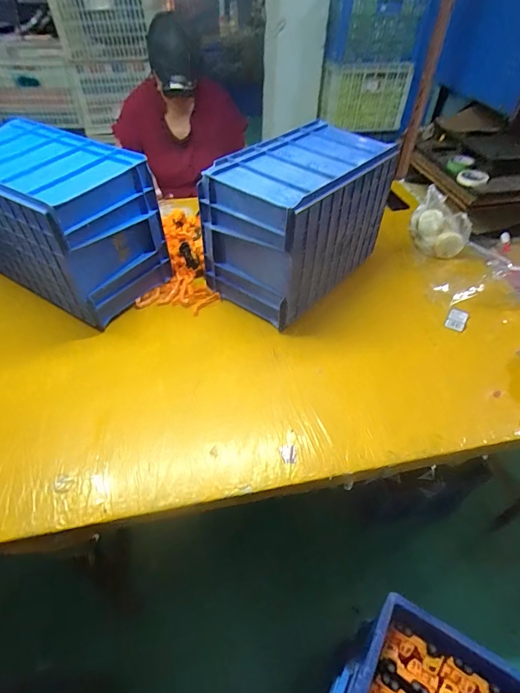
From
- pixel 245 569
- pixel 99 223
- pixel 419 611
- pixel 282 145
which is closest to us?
pixel 419 611

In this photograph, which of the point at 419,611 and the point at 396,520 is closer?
the point at 419,611

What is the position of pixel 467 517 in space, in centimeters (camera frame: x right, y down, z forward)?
(68.4, 56.5, 127.2)

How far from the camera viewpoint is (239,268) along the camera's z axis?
3.245 feet

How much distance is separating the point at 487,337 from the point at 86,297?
1021 mm

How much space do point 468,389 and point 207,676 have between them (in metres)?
1.040

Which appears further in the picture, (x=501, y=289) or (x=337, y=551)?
(x=337, y=551)

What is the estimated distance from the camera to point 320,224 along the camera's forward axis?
0.851 m

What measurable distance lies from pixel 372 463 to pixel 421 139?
1.476 m

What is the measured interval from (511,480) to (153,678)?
3.927 ft

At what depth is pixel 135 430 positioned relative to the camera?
2.704 ft

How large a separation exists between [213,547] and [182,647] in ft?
0.868

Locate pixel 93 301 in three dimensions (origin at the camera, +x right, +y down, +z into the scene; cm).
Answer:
(-41.1, -11.0, 94.8)

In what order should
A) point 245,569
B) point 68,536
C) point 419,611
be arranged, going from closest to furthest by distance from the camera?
point 68,536 → point 419,611 → point 245,569

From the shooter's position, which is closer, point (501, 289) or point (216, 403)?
point (216, 403)

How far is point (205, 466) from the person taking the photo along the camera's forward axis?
739mm

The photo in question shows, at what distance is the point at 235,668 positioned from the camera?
1083mm

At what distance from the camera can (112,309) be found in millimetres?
1014

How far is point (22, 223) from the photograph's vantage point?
0.845 meters

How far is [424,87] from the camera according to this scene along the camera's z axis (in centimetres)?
146.3

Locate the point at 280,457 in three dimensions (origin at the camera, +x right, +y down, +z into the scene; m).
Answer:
(0.040, 0.219, 0.763)

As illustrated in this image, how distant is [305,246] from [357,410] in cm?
38.0

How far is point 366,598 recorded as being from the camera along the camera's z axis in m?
1.240
